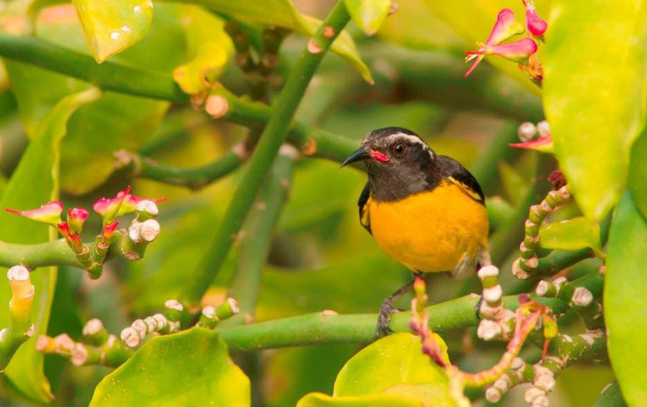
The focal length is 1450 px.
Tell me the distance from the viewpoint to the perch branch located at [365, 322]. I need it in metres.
0.503
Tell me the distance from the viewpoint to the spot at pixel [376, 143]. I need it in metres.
0.683
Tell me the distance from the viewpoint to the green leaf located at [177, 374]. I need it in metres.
0.486
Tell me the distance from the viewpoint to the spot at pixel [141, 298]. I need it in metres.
0.718
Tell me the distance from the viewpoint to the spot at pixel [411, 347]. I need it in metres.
0.460
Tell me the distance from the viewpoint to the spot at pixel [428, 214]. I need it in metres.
0.690
